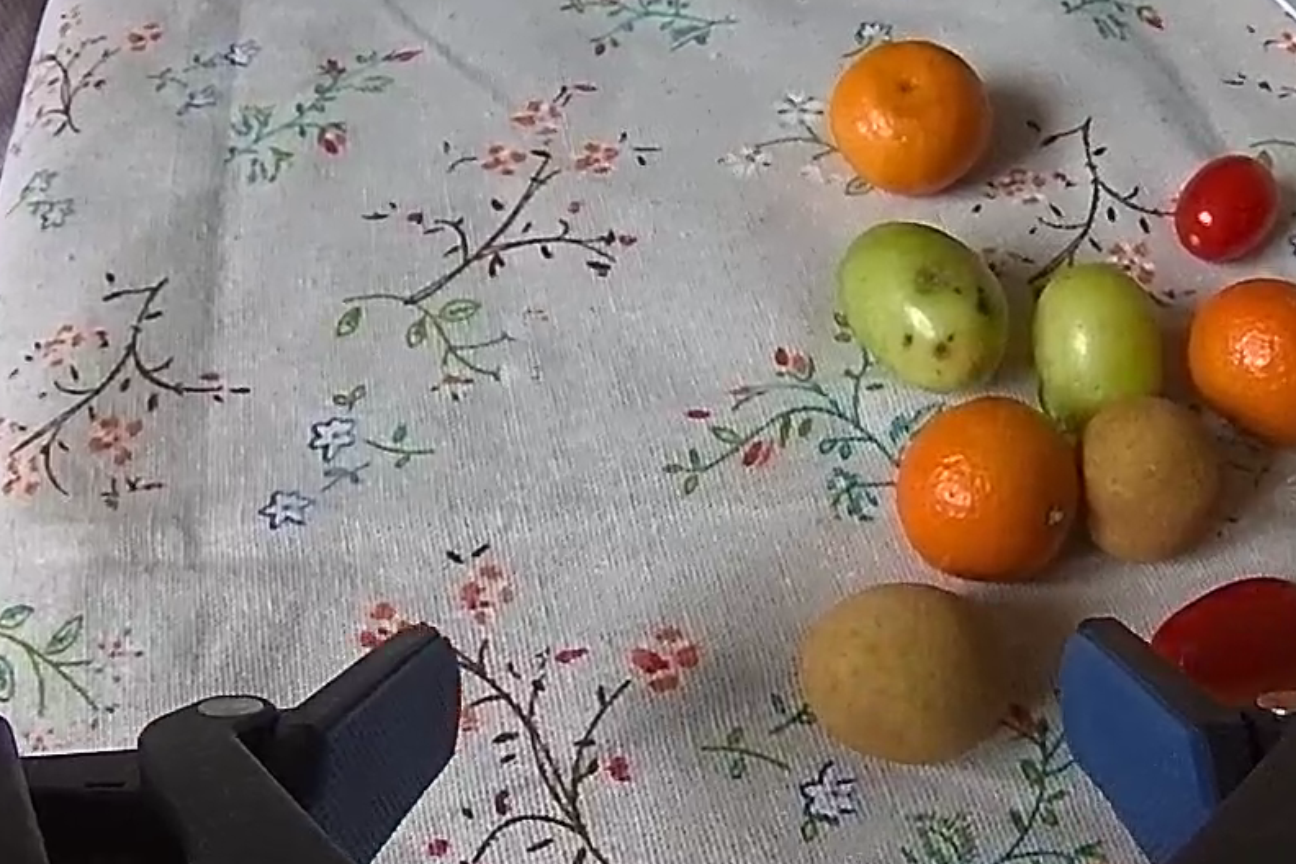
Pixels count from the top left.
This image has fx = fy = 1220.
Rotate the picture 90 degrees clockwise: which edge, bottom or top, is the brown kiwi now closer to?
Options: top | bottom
bottom
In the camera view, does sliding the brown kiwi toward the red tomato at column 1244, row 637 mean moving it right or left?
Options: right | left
right
